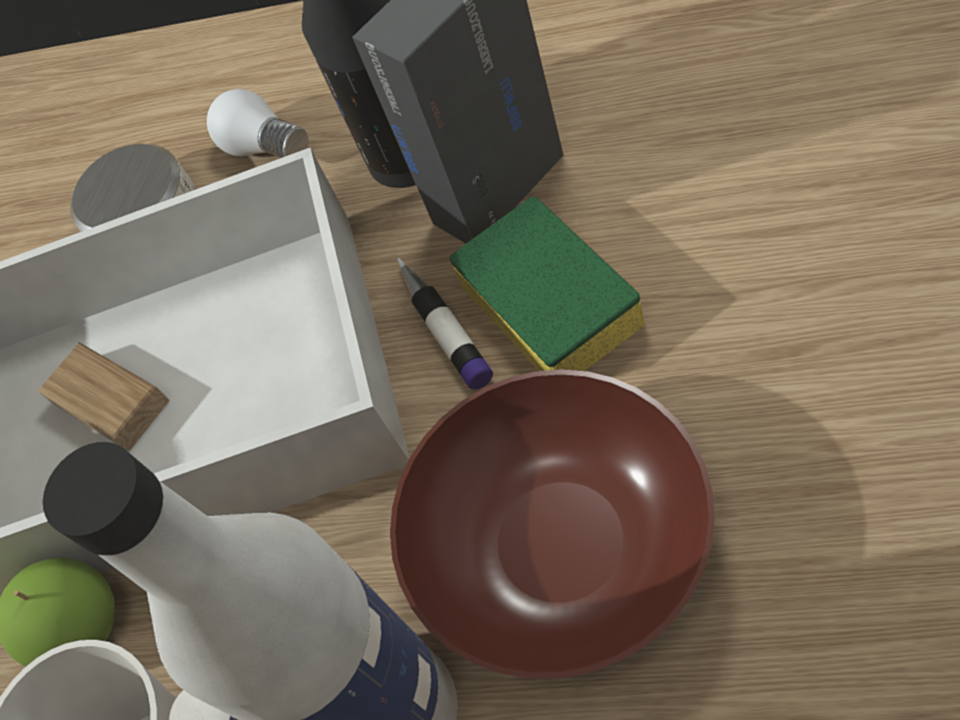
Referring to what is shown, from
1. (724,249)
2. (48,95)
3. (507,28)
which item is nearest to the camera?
(507,28)

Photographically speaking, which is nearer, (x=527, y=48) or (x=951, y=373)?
(x=951, y=373)

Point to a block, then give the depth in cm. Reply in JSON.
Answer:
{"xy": [104, 396], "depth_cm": 68.7}

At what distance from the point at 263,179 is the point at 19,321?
0.674ft

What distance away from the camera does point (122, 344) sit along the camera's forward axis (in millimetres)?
734

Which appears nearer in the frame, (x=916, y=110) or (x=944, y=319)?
(x=944, y=319)

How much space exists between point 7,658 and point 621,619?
1.200 ft

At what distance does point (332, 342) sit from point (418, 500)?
0.149m

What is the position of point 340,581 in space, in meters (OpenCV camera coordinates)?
(-0.053, 0.085, 0.411)

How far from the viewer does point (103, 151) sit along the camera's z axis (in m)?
0.840

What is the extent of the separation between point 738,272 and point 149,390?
1.234 ft

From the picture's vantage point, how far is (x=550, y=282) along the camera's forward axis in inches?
25.30

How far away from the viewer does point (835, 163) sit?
680 millimetres

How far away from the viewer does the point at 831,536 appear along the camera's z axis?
56.4cm

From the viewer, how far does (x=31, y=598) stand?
586mm

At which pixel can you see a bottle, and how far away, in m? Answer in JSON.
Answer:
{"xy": [248, 601], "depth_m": 0.373}

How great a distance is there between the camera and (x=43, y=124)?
34.36 inches

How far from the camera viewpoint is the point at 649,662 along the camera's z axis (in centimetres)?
55.2

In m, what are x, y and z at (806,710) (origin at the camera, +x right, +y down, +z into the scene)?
(0.160, 0.171, 0.524)
